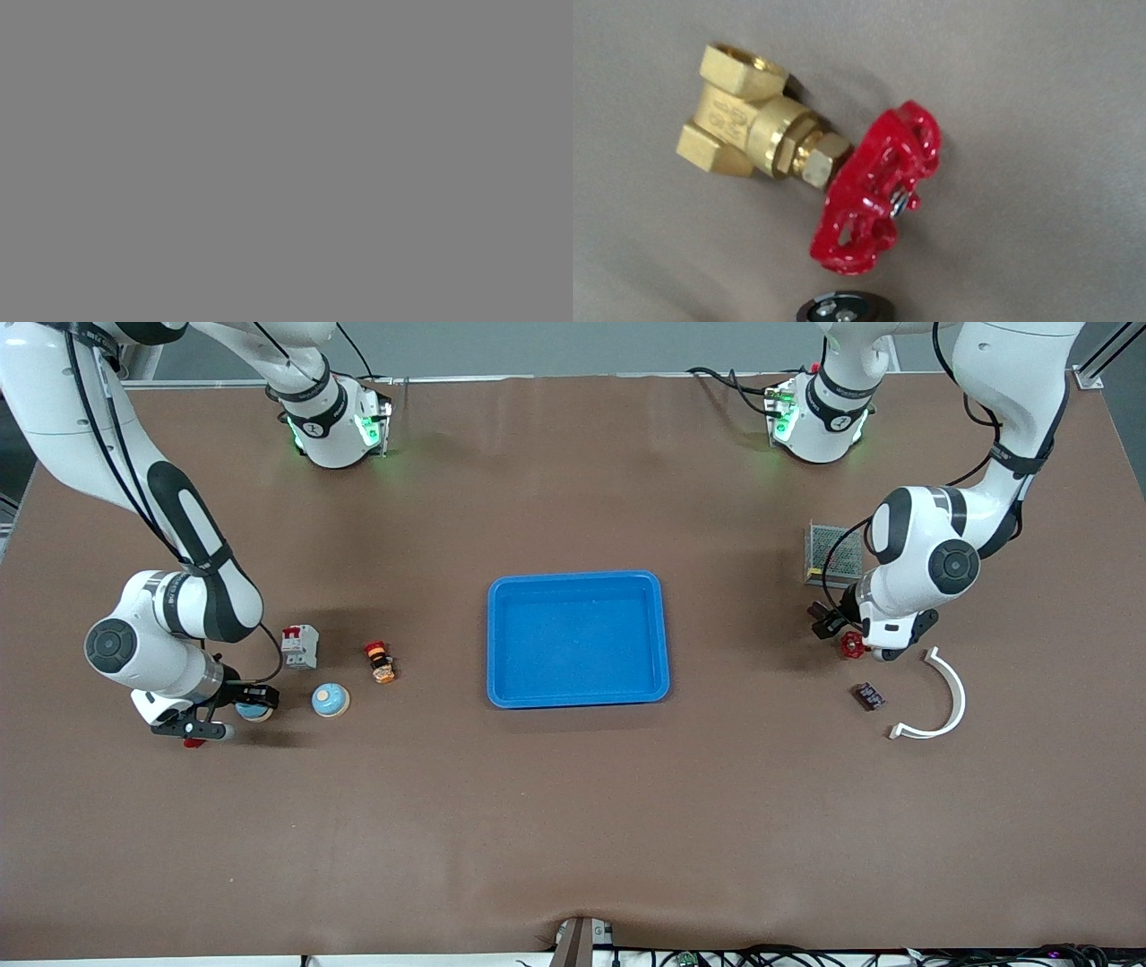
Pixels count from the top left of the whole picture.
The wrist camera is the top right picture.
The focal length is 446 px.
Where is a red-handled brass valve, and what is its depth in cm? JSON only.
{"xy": [873, 202], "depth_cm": 10.6}
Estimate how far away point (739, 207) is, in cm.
16.1
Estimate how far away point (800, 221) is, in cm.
16.0
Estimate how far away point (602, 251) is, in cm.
17.4
